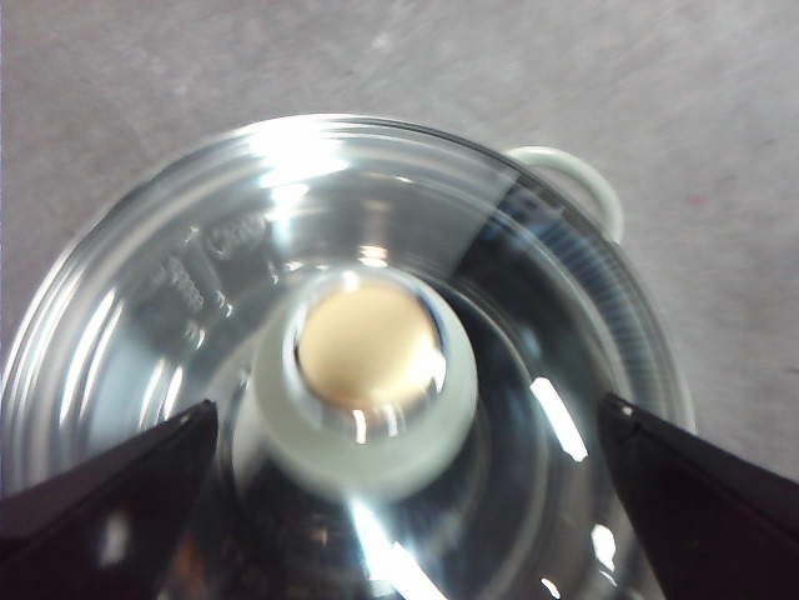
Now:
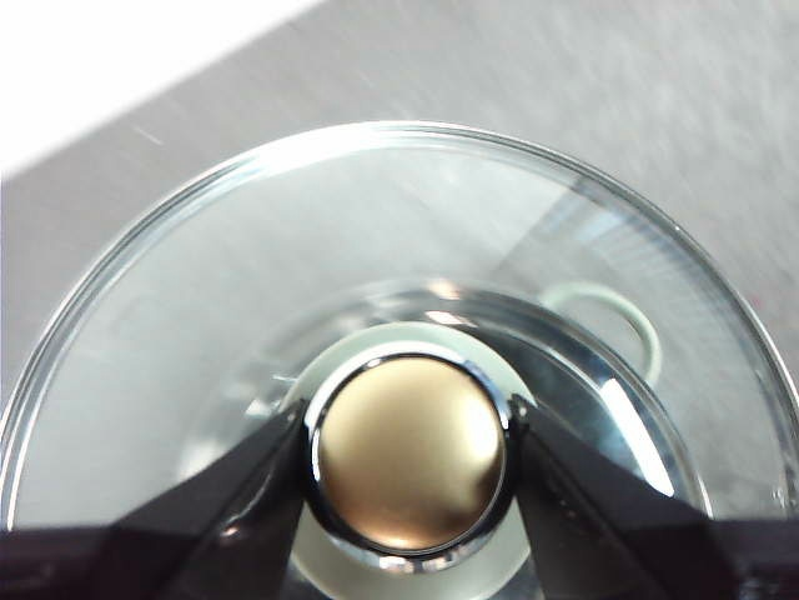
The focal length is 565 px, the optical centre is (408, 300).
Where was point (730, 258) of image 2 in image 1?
[673, 157]
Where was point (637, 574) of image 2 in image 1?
on the gripper
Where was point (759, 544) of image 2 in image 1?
on the gripper
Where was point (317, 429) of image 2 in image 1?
moved
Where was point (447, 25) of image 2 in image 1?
out of view
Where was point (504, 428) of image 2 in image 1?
moved
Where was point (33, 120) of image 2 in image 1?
out of view
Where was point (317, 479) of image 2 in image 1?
moved
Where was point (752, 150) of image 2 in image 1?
[701, 49]
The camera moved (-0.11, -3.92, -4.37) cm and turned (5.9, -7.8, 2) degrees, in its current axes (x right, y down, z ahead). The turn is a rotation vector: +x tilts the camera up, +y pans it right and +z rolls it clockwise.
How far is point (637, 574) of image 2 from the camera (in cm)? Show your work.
Same point in image 1: it moves with the camera, so can't triangulate
Depth by eye ≈ 7.0 cm
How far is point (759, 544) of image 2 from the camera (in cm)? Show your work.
Same point in image 1: it moves with the camera, so can't triangulate
Depth by eye ≈ 5.5 cm
